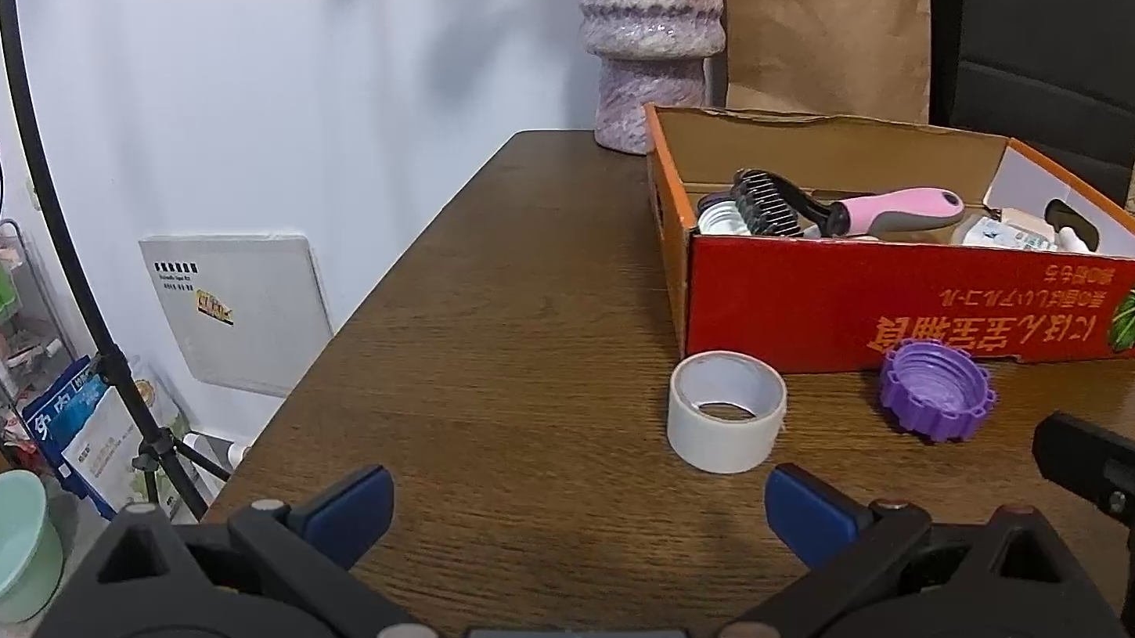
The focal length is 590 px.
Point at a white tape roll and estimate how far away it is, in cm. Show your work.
Location: (716, 376)
Opposite edges: (668, 407), (784, 417)
Size in pixels = sqrt((784 - 668)**2 + (417 - 407)**2) = 116 px
Physical size ~ 4.3 cm
Distance from the camera = focal length * physical size / size in pixels = 590 * 4.3 / 116 = 21.9 cm
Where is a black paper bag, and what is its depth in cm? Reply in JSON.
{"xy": [1021, 23], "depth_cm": 36.8}
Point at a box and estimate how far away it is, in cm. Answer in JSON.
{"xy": [803, 306], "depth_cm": 23.2}
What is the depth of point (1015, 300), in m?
0.225
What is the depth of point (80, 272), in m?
0.451
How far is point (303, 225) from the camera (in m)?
0.777
